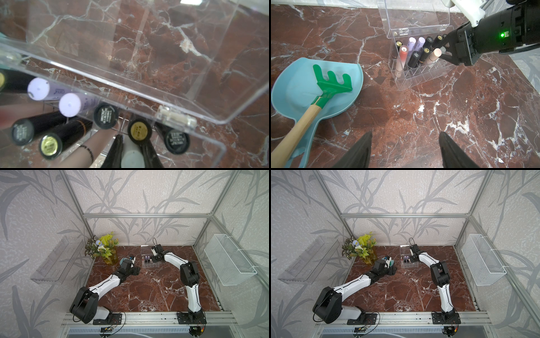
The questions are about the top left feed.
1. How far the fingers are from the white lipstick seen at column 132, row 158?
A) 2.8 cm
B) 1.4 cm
A)
